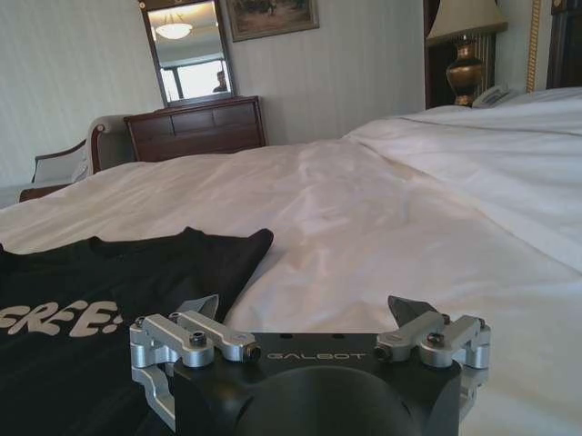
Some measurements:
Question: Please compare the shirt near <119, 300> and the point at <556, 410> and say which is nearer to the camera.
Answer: The point at <556, 410> is closer to the camera.

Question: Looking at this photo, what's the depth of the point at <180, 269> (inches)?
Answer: It's about 18.8 inches away.

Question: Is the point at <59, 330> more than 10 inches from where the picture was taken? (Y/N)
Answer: Y

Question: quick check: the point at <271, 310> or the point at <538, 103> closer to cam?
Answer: the point at <271, 310>

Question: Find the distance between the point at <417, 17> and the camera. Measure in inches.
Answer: It's roughly 126.7 inches from the lens.

